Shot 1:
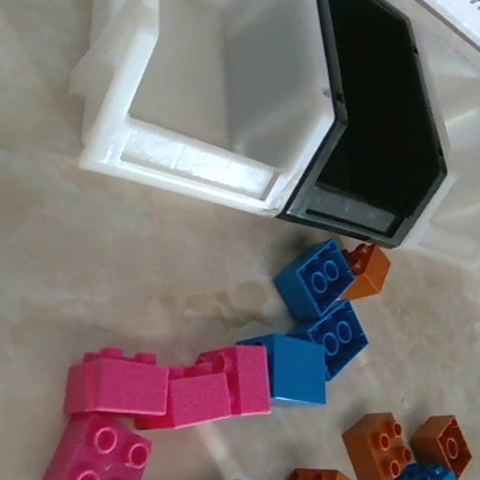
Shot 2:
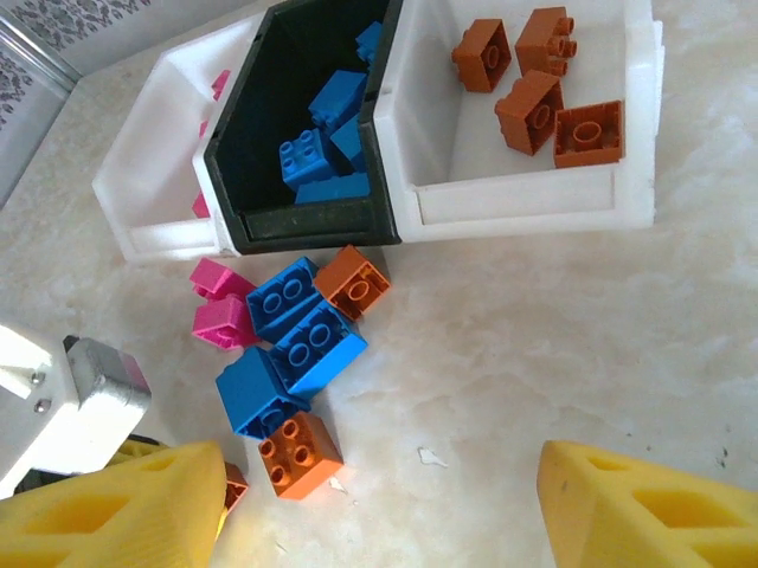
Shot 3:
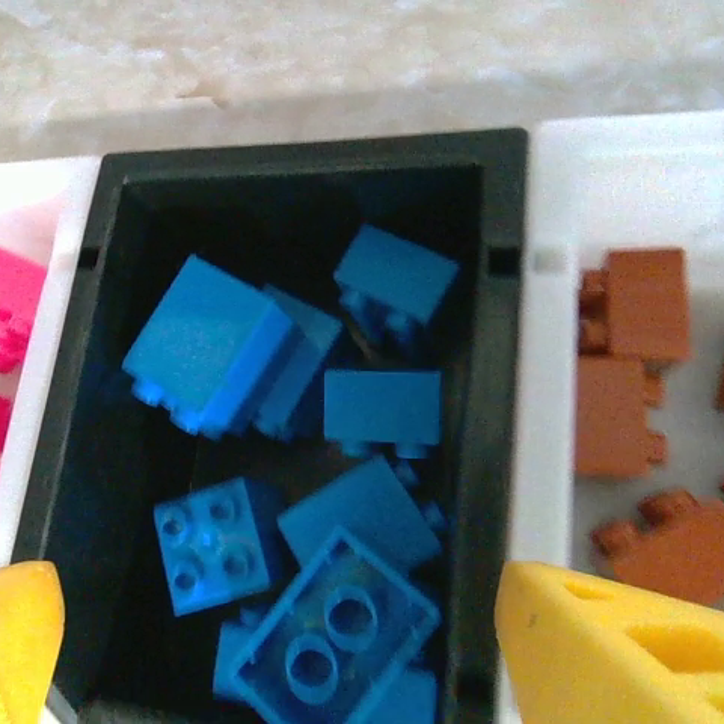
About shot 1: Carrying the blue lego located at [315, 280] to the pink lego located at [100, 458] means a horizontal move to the left in the frame.
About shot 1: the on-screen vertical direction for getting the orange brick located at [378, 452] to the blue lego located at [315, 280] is up
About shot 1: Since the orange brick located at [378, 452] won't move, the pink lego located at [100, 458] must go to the right in the image to meet it.
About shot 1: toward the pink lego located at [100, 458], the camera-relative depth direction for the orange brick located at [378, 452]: closer
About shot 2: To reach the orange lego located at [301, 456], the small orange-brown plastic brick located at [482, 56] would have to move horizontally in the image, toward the left.
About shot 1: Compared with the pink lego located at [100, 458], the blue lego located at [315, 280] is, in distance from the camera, farther.
